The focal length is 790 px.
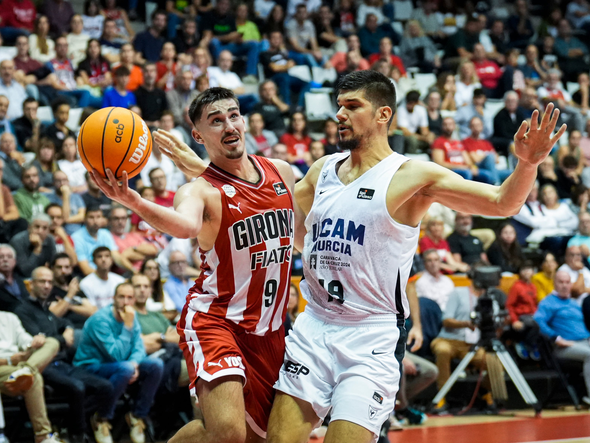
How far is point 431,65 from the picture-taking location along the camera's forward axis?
1569cm

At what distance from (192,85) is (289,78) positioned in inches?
85.1

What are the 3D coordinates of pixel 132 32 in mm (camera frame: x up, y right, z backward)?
(3343, -2867, -14003)

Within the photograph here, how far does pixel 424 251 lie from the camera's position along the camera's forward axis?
1002 centimetres

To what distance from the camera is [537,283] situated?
10.8m

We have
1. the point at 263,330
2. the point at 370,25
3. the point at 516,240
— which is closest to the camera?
the point at 263,330

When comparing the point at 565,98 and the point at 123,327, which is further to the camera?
the point at 565,98

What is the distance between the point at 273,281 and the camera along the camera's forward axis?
4.55 meters

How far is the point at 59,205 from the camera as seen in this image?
980 cm

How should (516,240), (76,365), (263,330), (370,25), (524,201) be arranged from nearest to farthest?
(524,201) → (263,330) → (76,365) → (516,240) → (370,25)

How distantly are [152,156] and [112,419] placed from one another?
14.0ft

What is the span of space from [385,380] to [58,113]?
802 cm

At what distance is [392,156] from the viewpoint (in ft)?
14.3

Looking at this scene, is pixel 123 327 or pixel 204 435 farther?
pixel 123 327

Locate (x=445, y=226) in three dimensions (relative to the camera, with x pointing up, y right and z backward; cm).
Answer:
(-8, 225, -1181)

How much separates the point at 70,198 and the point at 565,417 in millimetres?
6705

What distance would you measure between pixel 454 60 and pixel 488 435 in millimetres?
9286

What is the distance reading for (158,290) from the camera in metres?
9.16

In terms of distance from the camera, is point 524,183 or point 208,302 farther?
point 208,302

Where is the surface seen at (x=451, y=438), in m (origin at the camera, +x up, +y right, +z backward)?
(-2.21, 1.60, -8.03)

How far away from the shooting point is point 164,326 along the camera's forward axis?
867cm

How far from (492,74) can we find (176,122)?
6.97m

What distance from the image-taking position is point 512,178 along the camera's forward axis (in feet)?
12.6
